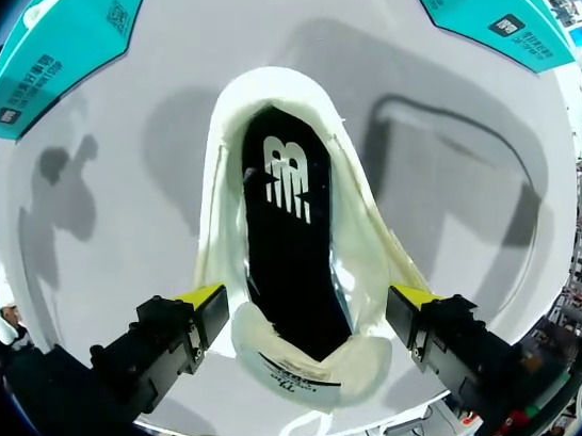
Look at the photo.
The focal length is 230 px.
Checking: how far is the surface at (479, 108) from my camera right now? 18.9 centimeters
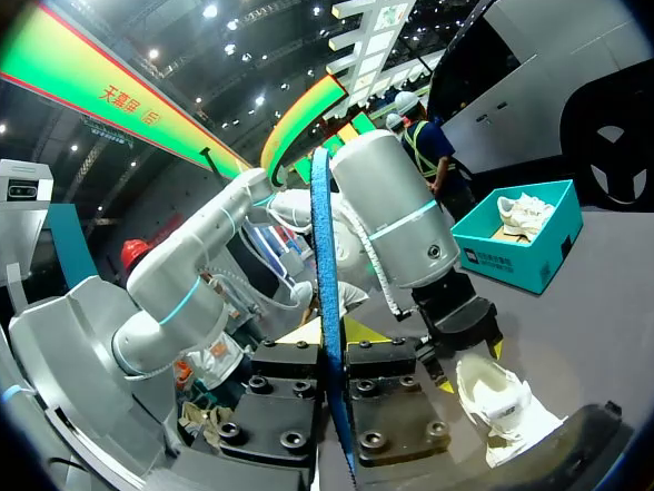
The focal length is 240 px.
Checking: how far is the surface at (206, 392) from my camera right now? 192.6 centimeters
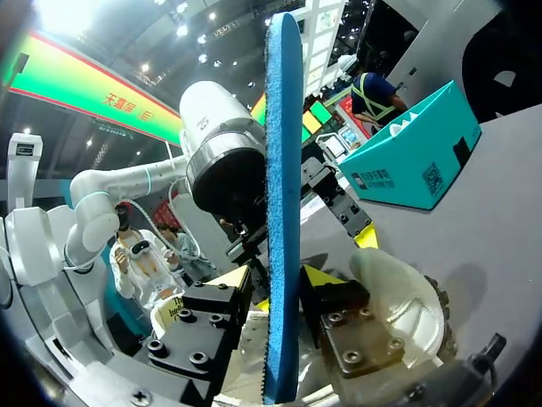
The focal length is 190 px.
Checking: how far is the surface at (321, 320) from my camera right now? 6.5 centimeters
